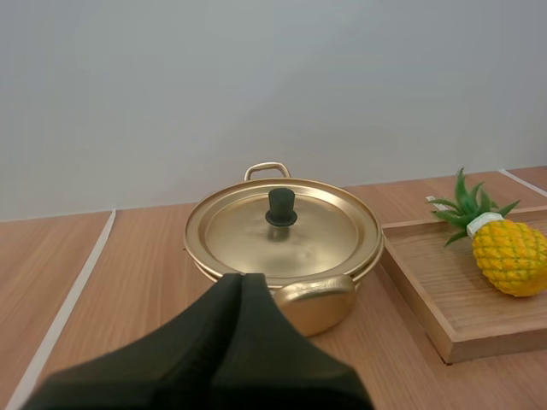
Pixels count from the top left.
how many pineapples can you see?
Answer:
there is one pineapple.
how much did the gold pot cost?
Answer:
can't tell from the photo
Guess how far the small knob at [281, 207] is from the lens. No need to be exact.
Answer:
11 in
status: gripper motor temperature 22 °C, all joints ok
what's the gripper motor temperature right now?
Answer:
22 °c
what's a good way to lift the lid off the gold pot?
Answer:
grip the dark knob on top
